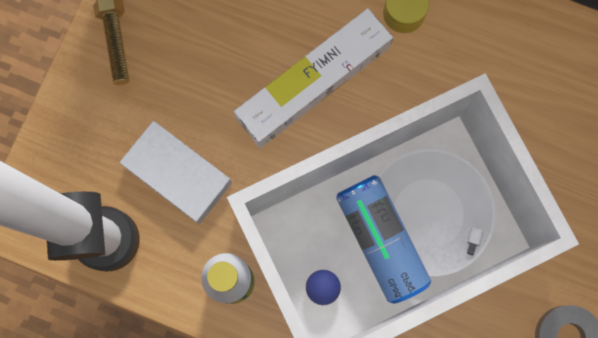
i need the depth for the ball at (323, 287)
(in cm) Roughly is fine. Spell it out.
Ninety-one centimetres
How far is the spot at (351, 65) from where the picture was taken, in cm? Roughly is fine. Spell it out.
Ninety-six centimetres
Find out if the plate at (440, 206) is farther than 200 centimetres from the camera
No
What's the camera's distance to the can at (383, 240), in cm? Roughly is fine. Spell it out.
Eighty-eight centimetres
